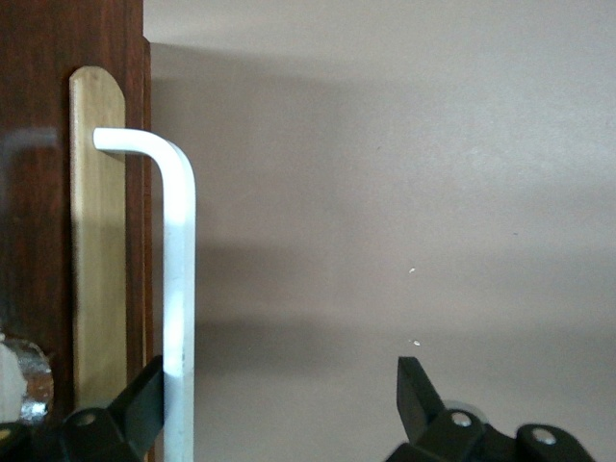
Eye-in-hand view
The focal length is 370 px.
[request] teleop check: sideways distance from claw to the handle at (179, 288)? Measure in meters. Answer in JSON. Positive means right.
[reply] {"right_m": -0.035}
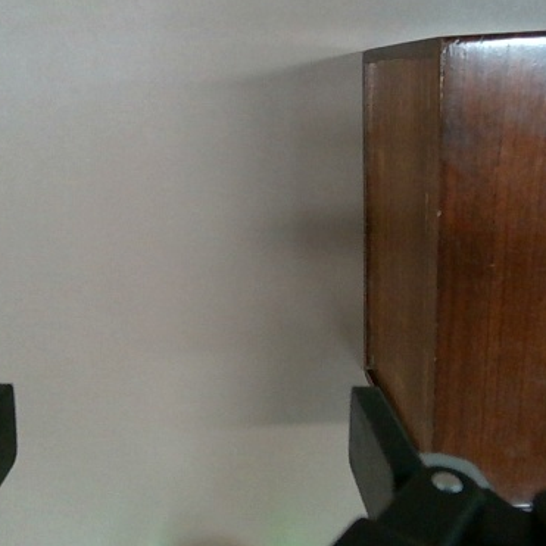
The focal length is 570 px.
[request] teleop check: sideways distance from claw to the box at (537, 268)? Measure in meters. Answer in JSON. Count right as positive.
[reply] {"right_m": 0.227}
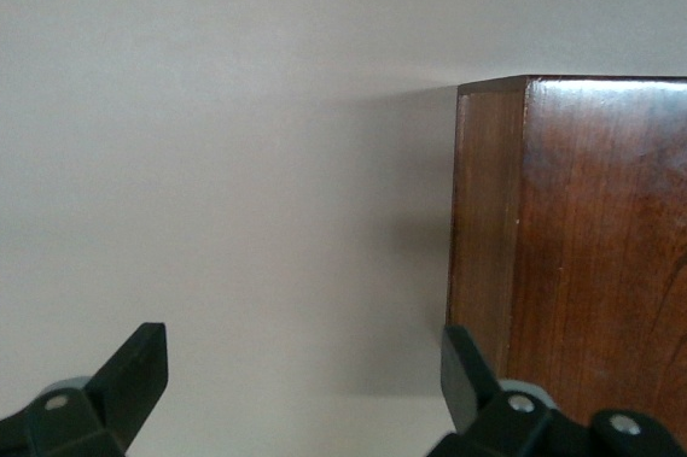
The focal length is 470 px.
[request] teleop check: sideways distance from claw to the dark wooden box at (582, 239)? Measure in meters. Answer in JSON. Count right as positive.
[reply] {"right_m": 0.208}
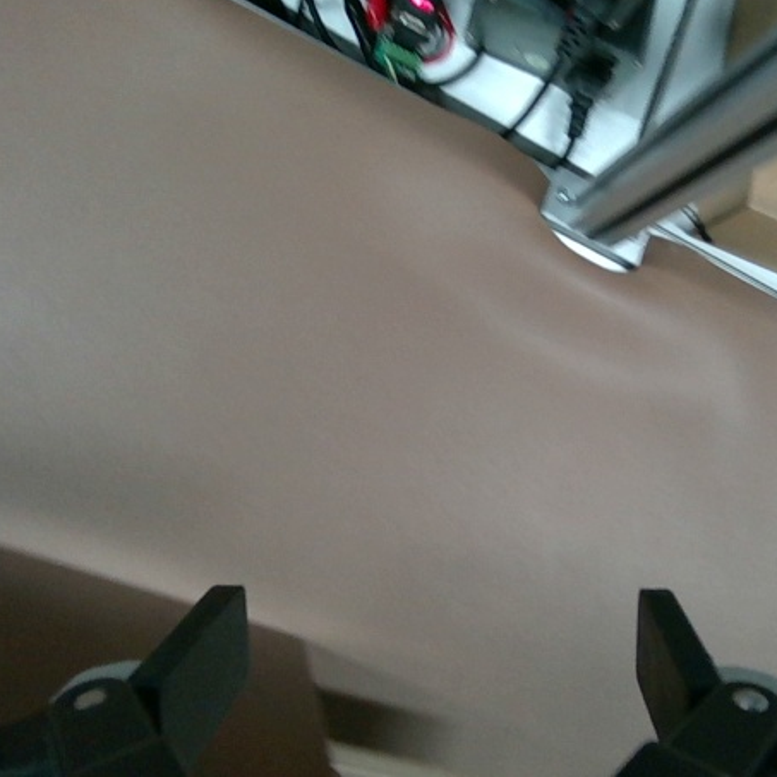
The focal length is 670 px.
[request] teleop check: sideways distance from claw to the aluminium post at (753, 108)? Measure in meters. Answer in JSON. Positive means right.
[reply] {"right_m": 0.116}
